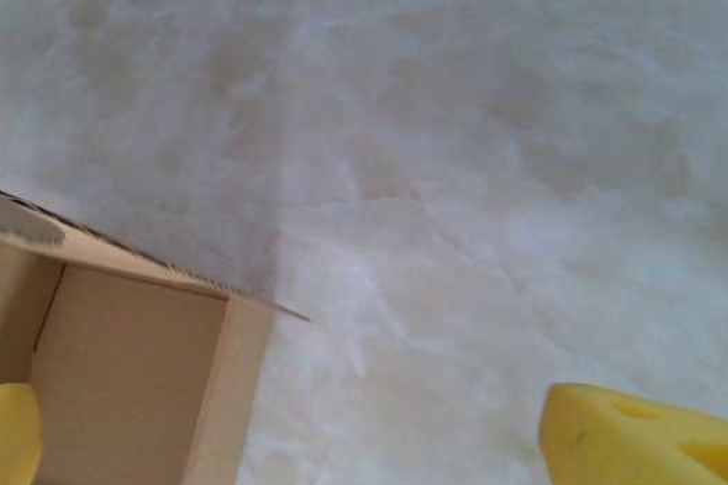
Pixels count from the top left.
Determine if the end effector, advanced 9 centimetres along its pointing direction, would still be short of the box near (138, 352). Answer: yes
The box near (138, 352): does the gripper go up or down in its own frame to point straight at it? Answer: down
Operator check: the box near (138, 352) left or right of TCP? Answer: left
